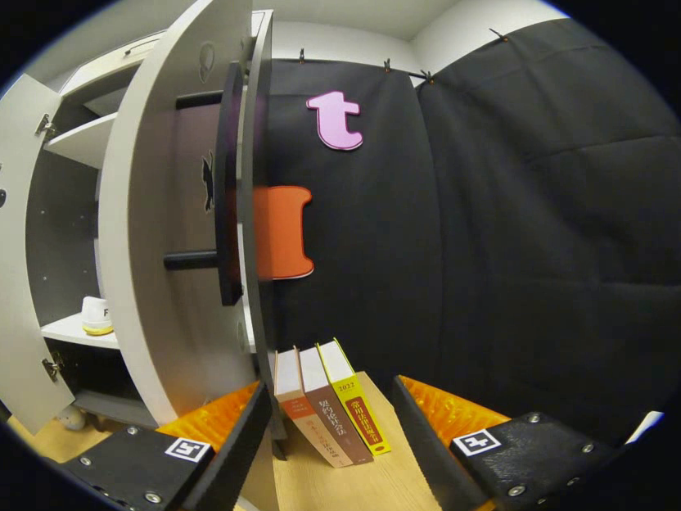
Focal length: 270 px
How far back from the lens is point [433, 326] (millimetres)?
926 mm.
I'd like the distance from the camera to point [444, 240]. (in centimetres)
94.2 cm.
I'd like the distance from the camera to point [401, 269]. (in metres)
0.900 m.
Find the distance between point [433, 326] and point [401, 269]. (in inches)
11.5 in.
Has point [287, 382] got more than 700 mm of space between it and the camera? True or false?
False.
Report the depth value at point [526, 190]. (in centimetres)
62.3 cm.
